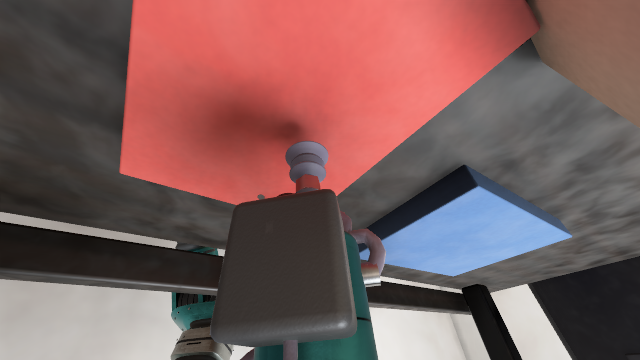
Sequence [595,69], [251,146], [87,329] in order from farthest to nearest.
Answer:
[87,329] → [251,146] → [595,69]

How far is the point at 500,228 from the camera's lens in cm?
27.5

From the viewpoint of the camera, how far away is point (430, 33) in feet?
0.36

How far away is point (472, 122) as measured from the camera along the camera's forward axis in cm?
18.3

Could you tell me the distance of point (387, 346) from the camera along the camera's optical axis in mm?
1429

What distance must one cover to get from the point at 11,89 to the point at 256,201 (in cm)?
19.1

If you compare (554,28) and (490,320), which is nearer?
(554,28)

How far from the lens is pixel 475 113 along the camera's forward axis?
0.18 m

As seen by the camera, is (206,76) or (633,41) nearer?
(633,41)

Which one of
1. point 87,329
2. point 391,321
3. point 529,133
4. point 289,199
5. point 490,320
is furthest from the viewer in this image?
point 391,321

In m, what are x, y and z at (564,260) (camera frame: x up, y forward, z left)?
(-0.169, 0.489, -0.515)

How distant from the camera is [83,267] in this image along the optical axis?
25.7cm

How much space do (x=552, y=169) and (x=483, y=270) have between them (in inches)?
14.14

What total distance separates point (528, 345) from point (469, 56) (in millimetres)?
2215

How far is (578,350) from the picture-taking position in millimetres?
566

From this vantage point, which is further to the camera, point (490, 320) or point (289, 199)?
point (490, 320)

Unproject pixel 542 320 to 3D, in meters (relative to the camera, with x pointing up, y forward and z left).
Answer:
(-0.907, 1.499, -1.437)

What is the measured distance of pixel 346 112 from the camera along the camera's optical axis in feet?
0.47

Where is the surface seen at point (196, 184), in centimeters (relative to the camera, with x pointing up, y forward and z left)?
(-0.4, 18.5, 9.9)

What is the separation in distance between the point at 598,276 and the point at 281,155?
0.87 meters

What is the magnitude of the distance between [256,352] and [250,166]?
12.5 centimetres

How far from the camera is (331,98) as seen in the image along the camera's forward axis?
0.13m

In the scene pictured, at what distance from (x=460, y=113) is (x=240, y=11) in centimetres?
16.1
